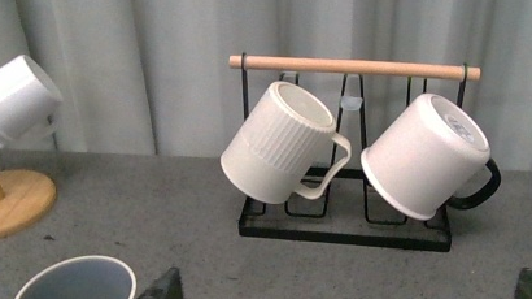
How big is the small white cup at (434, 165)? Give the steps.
Actual size: about 10.8 cm
Endpoints: (394, 206), (475, 125)
Apparent size = sqrt((475 - 394)^2 + (206 - 125)^2) = 115 px
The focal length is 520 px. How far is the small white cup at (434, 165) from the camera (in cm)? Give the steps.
Distance from the camera = focal length * actual size / apparent size = 520 * 10.8 / 115 = 48.8 cm
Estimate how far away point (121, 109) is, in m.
0.68
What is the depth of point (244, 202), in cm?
61.9
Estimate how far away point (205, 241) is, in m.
0.56
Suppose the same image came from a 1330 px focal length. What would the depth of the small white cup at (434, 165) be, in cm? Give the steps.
Distance from the camera = focal length * actual size / apparent size = 1330 * 10.8 / 115 = 124.9 cm
